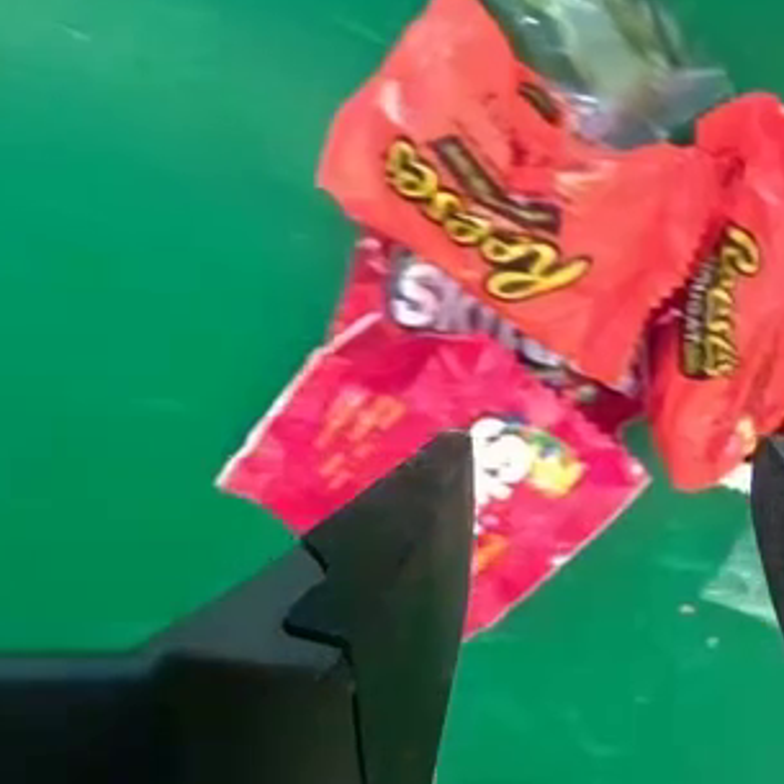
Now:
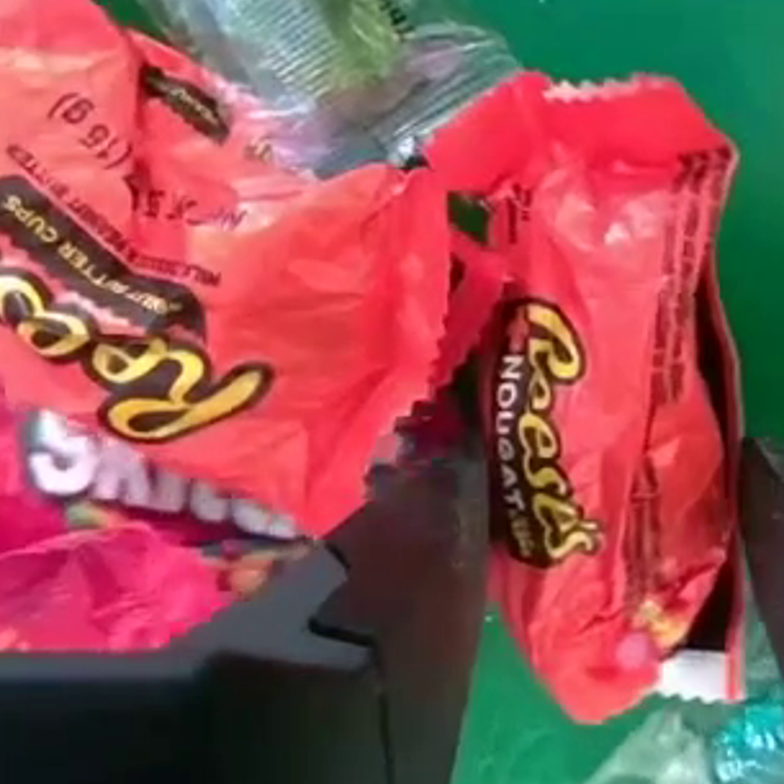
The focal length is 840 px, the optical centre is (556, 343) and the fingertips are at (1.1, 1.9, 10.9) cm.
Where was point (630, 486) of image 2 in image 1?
[766, 341]
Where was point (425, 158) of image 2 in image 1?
[692, 141]
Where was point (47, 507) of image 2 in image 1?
[403, 332]
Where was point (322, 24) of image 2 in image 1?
[629, 56]
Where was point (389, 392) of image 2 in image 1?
[653, 280]
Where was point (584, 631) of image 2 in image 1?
[706, 427]
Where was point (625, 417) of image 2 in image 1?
[780, 300]
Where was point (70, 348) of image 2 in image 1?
[474, 238]
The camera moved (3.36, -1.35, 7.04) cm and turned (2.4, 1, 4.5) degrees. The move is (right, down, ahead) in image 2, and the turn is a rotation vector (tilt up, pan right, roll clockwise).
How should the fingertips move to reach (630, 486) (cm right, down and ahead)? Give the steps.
In image 1: (766, 341)
Lens distortion: small
Without the rotation = (766, 341) rotated by (-2.4, -1, -4.5) degrees = (751, 360)
Shift in y = 360 − 486 = -126 px
Pixels from centre = 360 − 343 = 17 px
Depth = (focal length × move down − pixels from centre × move ahead) ÷ shift = (840 × (-1.35) − 17 × 7.04) ÷ (-126) = (-1134 − 119.68) ÷ (-126) = -1253.68 ÷ (-126) = 9.9 cm
Right of the camera = (x − centre x) × depth ÷ focal length = (630 − 556) × 9.9 ÷ 840 = 0.9 cm
Down from the camera = (y − centre y) × depth ÷ focal length = (486 − 343) × 9.9 ÷ 840 = 1.7 cm
Offset = (right, down, depth) − fingertips = (0.9, 1.7, 9.9) − (1.1, 1.9, 10.9) = (-0.2, -0.2, -1.0) cm
Is that point where the fingertips would close? yes
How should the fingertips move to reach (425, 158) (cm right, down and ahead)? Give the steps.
In image 1: (692, 141)
Lens distortion: small
Without the rotation = (692, 141) rotated by (-2.4, -1, -4.5) degrees = (661, 169)
Shift in x = 661 − 425 = 236 px
Pixels from centre = 661 − 556 = 105 px
Depth = (focal length × move right − pixels from centre × move ahead) ÷ shift = (840 × 3.36 − 105 × 7.04) ÷ 236 = (2822.4 − 739.2) ÷ 236 = 2083.2 ÷ 236 = 8.8 cm
Right of the camera = (x − centre x) × depth ÷ focal length = (425 − 556) × 8.8 ÷ 840 = -1.4 cm
Down from the camera = (y − centre y) × depth ÷ focal length = (158 − 343) × 8.8 ÷ 840 = -1.9 cm
Offset = (right, down, depth) − fingertips = (-1.4, -1.9, 8.8) − (1.1, 1.9, 10.9) = (-2.5, -3.8, -2.1) cm
Is that point where the fingertips would close? no
